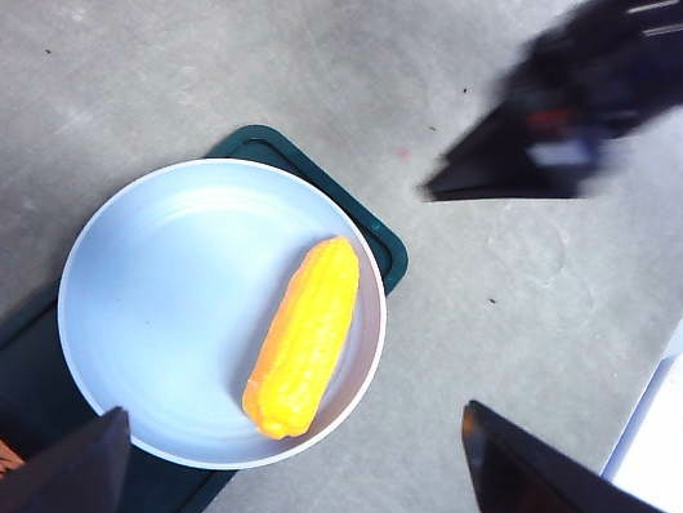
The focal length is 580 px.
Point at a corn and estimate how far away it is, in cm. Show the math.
Position in the image: (307, 335)
Opposite edges: (272, 323), (340, 350)
Size in the image = sqrt((340 - 272)**2 + (350 - 323)**2) = 73 px
Real size ~ 4.5 cm
Depth = focal length * real size / size in the image = 580 * 4.5 / 73 = 35.8 cm
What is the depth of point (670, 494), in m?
0.412
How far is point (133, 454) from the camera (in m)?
0.349
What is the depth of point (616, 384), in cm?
43.5
